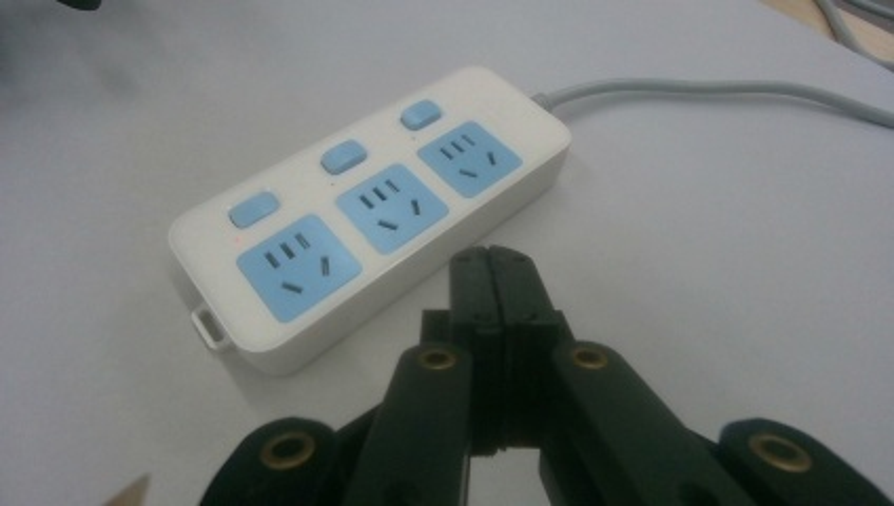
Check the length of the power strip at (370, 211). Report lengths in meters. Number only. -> 0.174
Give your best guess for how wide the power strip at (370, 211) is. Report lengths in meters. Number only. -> 0.072
